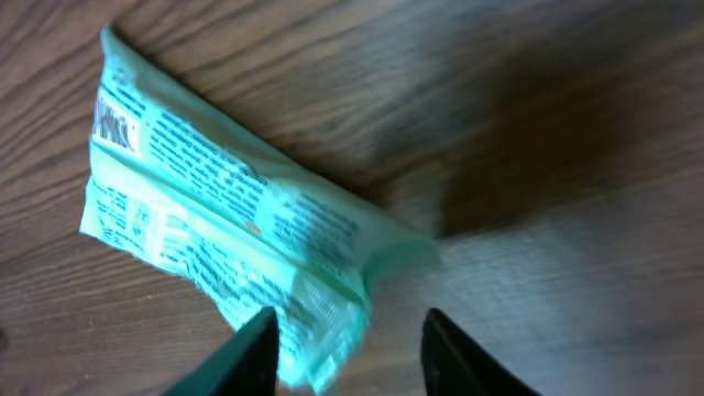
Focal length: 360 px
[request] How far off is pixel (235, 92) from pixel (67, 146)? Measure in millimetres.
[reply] 93 millimeters
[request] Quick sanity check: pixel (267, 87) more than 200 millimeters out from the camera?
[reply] no
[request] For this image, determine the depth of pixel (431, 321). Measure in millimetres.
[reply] 84 millimeters
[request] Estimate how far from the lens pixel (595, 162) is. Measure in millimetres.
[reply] 92 millimeters
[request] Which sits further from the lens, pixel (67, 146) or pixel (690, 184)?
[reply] pixel (67, 146)
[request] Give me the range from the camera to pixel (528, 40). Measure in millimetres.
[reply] 86 millimeters
